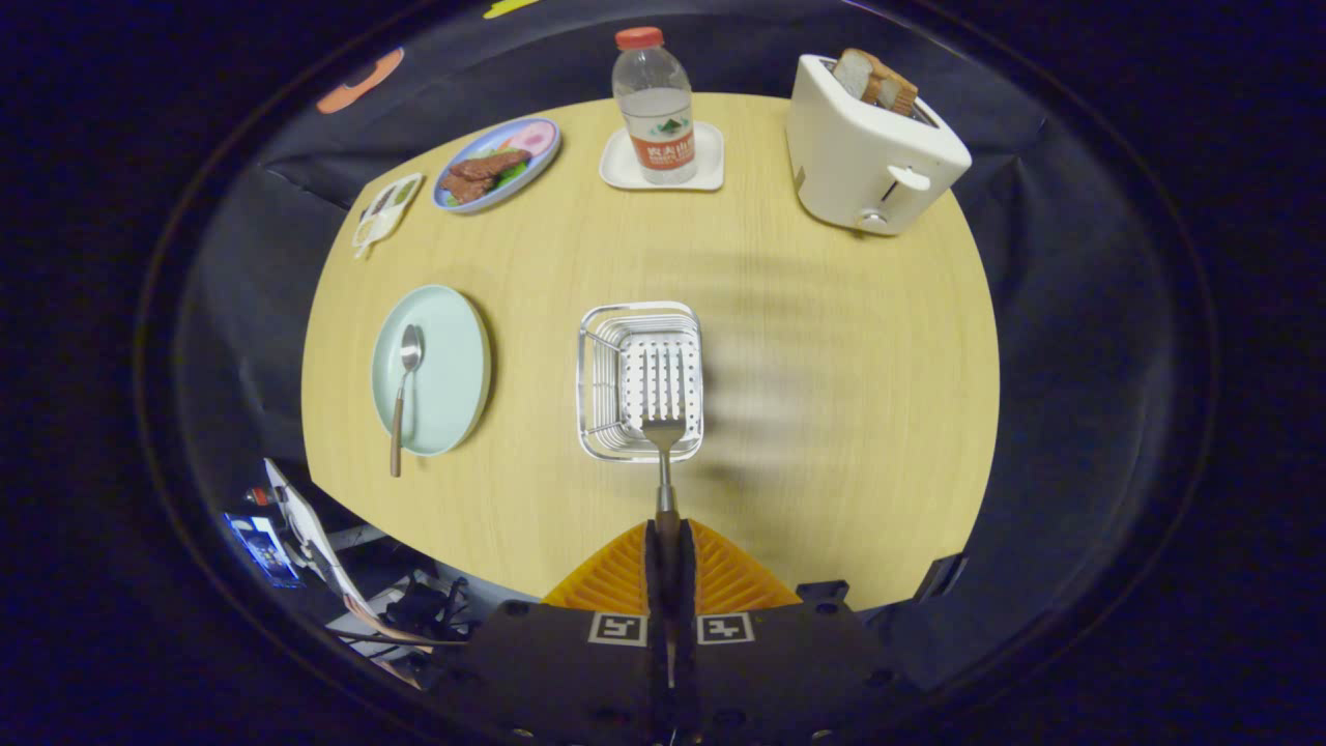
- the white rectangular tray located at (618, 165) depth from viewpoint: 30.6 centimeters
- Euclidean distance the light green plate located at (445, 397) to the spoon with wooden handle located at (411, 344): 9.7 centimeters
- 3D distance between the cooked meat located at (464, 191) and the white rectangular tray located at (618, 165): 21.0 centimeters
